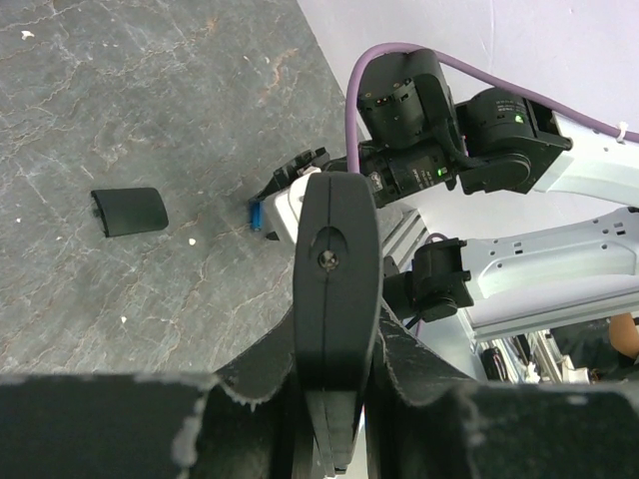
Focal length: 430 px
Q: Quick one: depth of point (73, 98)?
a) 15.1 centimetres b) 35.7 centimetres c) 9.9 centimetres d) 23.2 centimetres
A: b)
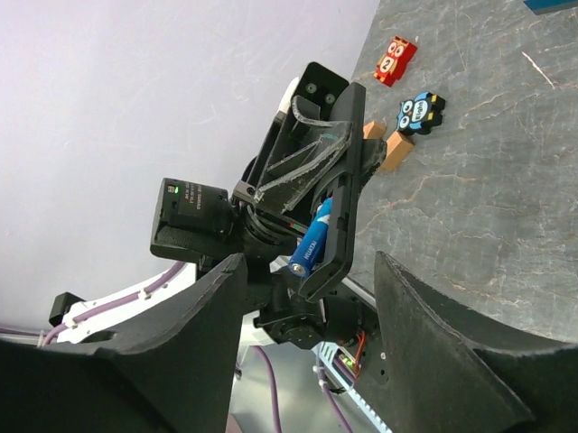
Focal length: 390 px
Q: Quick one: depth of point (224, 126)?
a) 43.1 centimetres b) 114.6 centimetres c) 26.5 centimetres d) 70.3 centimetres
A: d)
